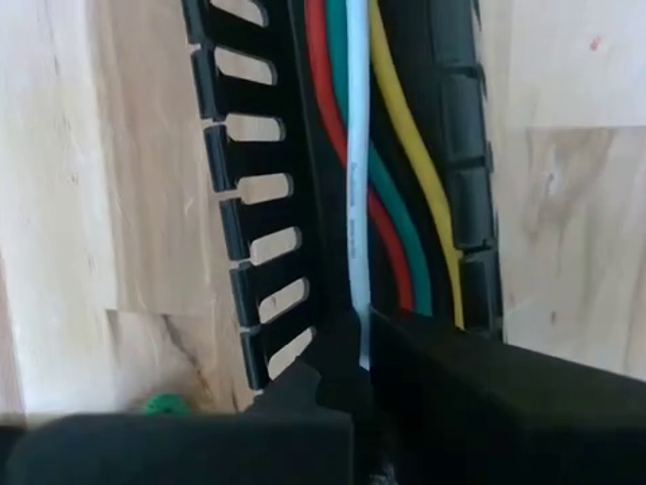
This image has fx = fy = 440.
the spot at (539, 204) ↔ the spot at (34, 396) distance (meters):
0.19
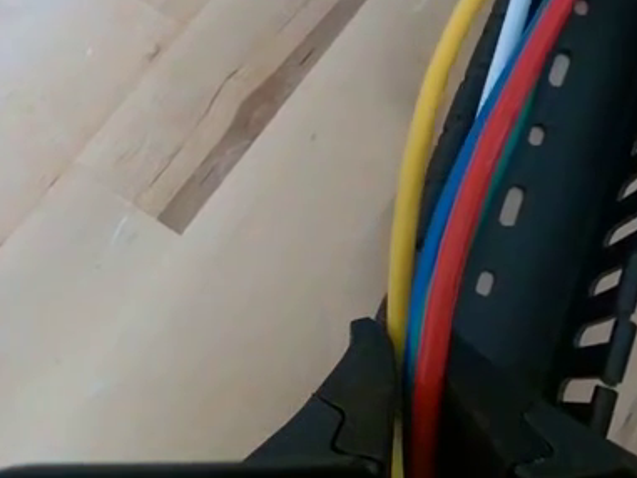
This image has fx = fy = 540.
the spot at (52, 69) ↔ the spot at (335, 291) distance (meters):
0.12
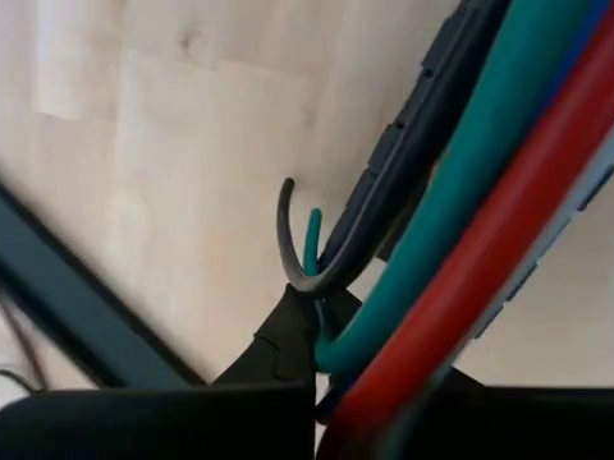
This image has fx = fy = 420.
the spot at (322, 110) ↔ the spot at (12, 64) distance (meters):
0.15
